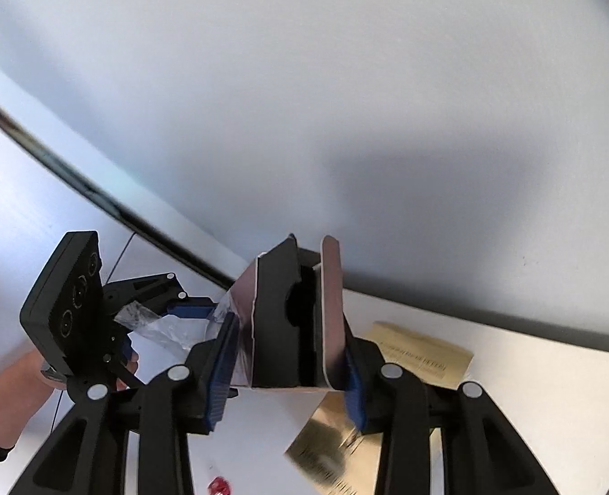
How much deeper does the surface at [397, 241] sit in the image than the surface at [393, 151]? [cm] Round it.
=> 7
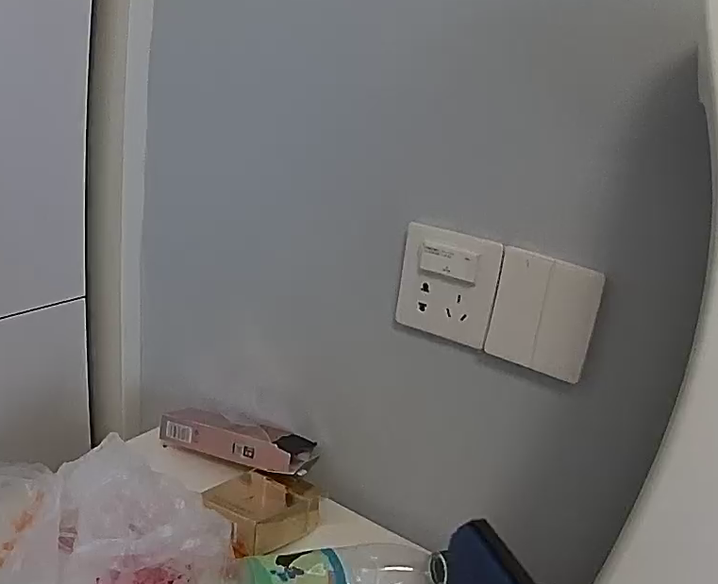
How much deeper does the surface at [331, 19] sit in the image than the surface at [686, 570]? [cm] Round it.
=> 25
